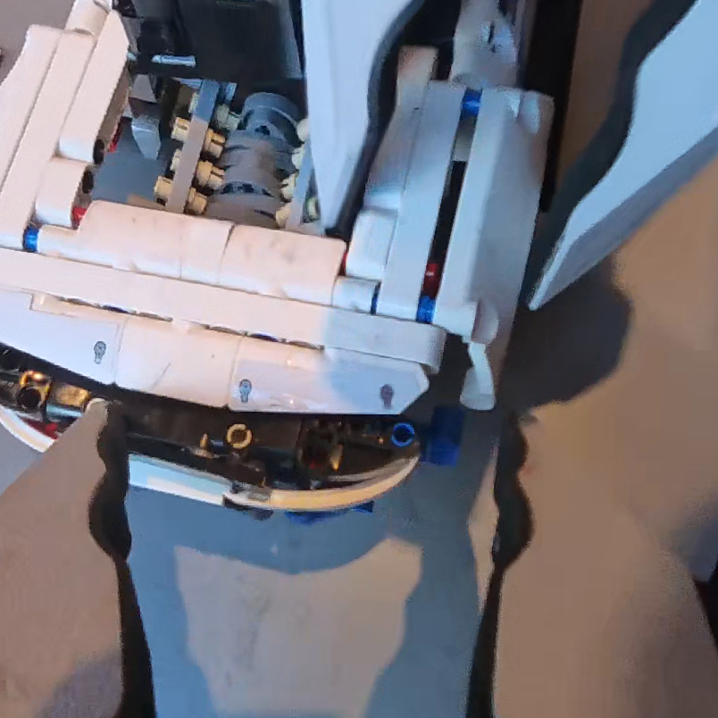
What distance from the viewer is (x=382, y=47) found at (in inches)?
5.00

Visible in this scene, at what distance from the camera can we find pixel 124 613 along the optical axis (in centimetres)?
8.2

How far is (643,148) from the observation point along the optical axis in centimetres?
12.5

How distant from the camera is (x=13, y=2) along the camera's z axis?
9.70 inches

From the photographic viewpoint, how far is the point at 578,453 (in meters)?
0.207

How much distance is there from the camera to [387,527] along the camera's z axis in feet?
0.650

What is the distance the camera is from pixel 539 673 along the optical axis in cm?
7.4

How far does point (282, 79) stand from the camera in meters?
0.176
